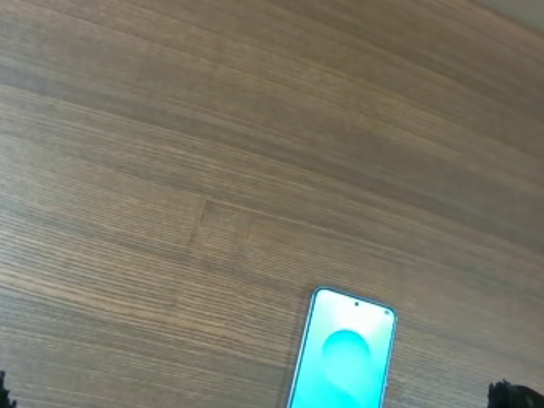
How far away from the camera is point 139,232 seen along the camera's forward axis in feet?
1.185

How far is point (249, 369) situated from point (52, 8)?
0.306 meters

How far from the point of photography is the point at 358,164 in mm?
433

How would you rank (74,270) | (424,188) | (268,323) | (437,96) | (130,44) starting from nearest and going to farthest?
(74,270) < (268,323) < (130,44) < (424,188) < (437,96)

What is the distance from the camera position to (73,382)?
322 millimetres

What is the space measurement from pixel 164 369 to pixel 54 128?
18.7cm

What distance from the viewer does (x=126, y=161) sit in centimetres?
37.3

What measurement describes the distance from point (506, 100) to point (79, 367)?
1.472ft

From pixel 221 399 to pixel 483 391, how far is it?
218 millimetres

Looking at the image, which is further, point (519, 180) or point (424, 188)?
point (519, 180)

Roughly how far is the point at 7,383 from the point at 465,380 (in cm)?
34.0

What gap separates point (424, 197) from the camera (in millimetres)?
445

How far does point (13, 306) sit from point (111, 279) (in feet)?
0.208

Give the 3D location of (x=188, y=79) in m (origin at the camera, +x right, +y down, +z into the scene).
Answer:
(-0.066, -0.098, 0.406)

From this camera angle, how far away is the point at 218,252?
37.5 cm

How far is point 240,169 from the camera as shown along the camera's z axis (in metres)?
0.399

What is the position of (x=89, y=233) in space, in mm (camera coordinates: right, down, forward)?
(-127, 21, 350)

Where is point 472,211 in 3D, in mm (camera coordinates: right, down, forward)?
(177, 7, 457)

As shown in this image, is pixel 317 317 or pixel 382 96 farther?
pixel 382 96

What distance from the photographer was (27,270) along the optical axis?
0.331 m

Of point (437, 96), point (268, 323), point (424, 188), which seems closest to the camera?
point (268, 323)

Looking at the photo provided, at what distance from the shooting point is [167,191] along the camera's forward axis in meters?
0.376

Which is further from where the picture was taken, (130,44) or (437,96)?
(437,96)
